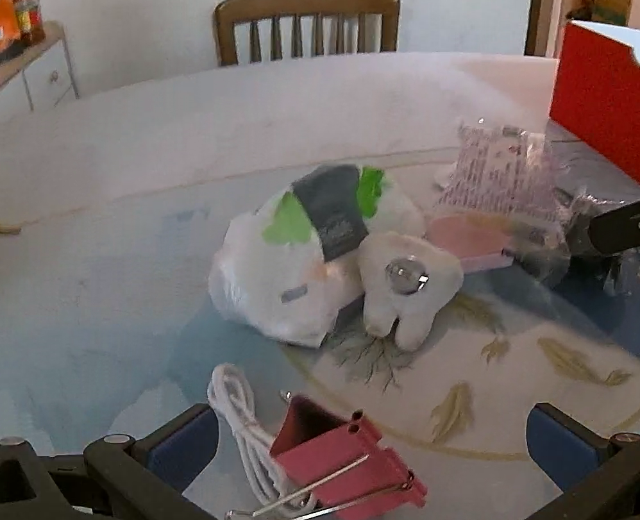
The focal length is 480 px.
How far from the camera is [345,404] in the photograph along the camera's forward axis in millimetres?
206

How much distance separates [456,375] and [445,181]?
0.176 m

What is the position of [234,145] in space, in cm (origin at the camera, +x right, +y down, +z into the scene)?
(-7.6, -10.1, 41.0)

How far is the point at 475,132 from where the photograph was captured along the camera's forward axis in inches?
10.81

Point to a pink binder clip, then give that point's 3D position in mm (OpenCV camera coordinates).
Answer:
[348,472], at (8, 67, 141)

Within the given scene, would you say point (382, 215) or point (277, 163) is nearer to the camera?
point (382, 215)

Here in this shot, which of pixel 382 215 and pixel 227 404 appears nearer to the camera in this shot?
pixel 227 404

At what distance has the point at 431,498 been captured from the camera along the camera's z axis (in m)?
0.166

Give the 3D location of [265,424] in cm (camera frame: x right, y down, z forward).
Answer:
(-2.5, 7.1, 19.9)

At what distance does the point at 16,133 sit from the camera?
52.0 centimetres

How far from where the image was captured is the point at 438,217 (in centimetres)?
27.8

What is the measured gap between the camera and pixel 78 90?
1.138 metres

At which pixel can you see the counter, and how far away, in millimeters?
(122, 134), 457 millimeters

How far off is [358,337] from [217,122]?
0.310 metres

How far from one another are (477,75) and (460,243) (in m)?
0.373

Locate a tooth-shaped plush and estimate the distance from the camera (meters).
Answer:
(408, 281), 0.227 meters

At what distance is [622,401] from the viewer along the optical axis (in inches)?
7.48

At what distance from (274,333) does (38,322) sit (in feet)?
0.514

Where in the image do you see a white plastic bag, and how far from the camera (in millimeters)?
(303, 252), 224 millimeters

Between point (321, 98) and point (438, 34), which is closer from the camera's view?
point (321, 98)

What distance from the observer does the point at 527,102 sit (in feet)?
1.596

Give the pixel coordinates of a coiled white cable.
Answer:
(244, 429)
